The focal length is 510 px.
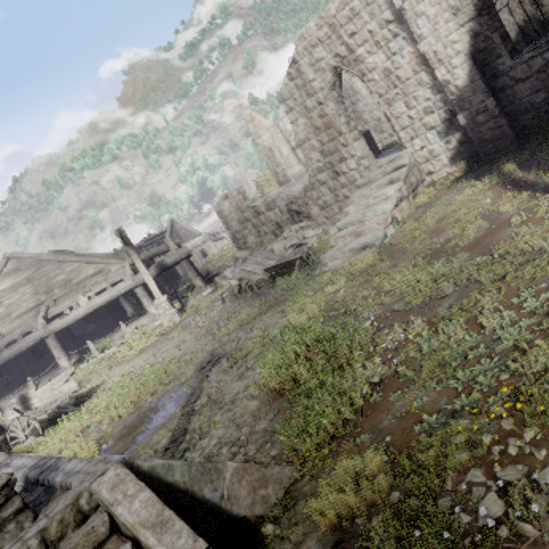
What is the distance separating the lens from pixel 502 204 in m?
12.2

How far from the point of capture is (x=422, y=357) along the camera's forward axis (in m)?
7.11

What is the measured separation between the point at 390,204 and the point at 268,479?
37.4ft

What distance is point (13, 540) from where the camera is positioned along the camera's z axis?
5.13 meters

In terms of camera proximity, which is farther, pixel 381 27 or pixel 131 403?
pixel 381 27

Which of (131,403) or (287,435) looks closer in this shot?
(287,435)

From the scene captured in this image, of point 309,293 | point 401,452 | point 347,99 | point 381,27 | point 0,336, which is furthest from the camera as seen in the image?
point 347,99

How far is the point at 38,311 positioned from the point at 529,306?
975 inches

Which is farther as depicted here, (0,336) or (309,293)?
(0,336)

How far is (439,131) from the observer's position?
54.1ft

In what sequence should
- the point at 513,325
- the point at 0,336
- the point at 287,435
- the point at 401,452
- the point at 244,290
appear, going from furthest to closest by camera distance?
the point at 0,336 → the point at 244,290 → the point at 287,435 → the point at 513,325 → the point at 401,452

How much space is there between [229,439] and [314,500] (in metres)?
3.30

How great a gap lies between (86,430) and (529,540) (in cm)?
1259

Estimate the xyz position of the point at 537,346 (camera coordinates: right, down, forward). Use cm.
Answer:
(311, 82, 591)

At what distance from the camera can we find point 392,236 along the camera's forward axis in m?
15.7

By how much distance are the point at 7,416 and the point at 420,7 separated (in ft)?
62.3

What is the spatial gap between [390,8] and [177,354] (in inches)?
519

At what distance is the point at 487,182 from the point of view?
46.2 ft

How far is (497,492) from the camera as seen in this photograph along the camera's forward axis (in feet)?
14.7

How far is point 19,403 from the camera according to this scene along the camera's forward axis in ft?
62.1

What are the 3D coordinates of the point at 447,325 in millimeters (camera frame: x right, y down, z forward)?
(2618, 720, 7608)

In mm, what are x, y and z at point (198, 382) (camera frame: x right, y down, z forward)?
(-1602, 2259, 12203)

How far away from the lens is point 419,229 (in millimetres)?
14683
